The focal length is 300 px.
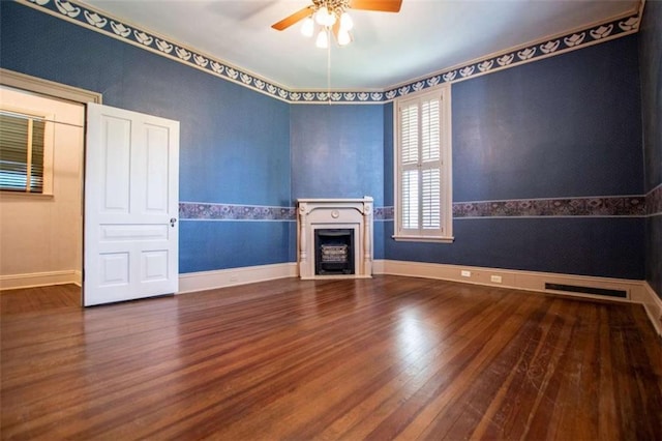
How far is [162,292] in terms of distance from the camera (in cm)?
350

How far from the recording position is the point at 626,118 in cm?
323

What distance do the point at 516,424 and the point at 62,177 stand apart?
591cm

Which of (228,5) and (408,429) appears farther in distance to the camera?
(228,5)

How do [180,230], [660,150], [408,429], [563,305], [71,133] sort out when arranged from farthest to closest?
[71,133] > [180,230] > [563,305] > [660,150] > [408,429]

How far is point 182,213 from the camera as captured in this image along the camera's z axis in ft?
12.5

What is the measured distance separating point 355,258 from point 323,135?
7.05 ft

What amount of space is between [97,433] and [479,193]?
176 inches

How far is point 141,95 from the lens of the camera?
3.49m

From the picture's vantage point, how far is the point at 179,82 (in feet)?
12.5

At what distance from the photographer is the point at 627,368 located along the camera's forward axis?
5.63 feet

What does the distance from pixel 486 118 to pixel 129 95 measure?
15.0 ft

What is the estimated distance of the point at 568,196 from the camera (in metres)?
3.55

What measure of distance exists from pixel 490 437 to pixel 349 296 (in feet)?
7.86

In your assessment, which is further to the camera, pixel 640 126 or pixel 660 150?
pixel 640 126

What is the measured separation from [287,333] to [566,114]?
4.05 meters

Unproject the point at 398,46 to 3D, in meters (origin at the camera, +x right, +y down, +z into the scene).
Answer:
(0.88, -2.25, 3.82)

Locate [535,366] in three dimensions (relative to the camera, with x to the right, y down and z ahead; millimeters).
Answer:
(1196, 857, 1729)

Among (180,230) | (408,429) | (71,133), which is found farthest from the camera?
(71,133)

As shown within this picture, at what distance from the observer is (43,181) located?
168 inches

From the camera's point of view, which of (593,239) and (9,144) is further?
(9,144)

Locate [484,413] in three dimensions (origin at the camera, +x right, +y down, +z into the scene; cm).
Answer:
(67, 84, 129)

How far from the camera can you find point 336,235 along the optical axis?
192 inches
